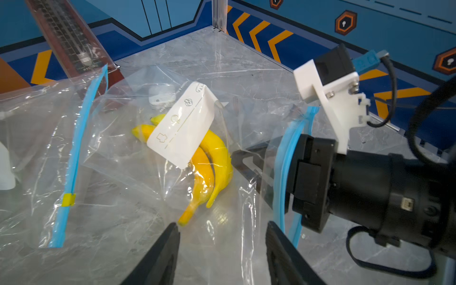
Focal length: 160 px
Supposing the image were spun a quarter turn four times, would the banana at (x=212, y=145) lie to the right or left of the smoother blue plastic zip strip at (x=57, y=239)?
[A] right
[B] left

A

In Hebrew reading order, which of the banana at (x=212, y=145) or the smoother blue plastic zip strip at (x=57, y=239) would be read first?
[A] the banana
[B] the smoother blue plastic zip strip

A

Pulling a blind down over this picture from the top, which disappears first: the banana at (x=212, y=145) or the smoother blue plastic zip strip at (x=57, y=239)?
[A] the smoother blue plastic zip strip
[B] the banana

B

